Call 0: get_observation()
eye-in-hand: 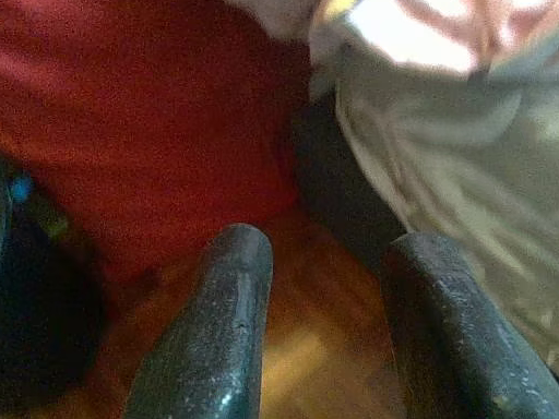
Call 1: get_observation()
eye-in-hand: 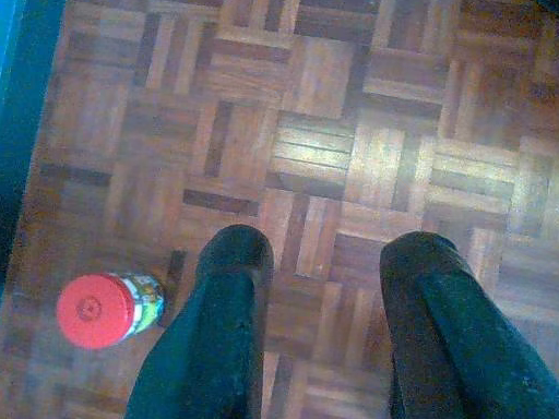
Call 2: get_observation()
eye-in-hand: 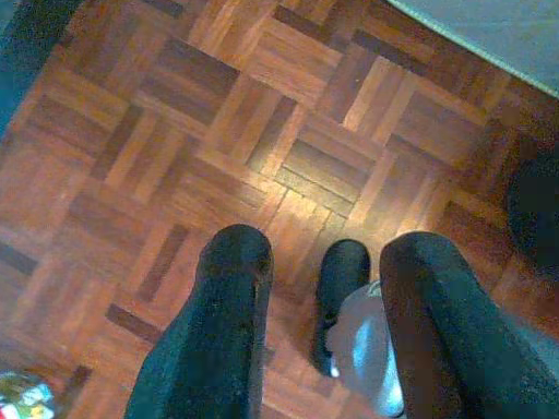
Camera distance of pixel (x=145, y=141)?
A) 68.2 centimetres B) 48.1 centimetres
A
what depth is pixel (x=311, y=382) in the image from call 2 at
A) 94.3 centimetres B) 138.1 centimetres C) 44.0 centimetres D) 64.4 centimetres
D
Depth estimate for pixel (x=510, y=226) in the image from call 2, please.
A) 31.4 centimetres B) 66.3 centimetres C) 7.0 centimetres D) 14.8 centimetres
B
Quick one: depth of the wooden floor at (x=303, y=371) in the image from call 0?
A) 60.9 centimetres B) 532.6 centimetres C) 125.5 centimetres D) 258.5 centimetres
A
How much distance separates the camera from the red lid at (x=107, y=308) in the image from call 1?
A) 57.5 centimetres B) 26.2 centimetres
A
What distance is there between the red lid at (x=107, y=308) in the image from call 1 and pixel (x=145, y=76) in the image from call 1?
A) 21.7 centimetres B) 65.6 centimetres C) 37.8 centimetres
C
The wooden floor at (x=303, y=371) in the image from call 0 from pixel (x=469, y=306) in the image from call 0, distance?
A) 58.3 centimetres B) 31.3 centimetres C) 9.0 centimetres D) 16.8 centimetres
A
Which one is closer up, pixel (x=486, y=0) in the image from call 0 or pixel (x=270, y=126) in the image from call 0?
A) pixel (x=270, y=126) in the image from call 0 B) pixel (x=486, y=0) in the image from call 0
B
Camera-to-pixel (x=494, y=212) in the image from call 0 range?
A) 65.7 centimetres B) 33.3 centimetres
B
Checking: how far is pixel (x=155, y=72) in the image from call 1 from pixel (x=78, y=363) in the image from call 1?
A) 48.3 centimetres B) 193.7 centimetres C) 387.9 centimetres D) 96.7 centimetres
A
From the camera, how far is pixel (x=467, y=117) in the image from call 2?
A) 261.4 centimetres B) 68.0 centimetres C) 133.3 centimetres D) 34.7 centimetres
B
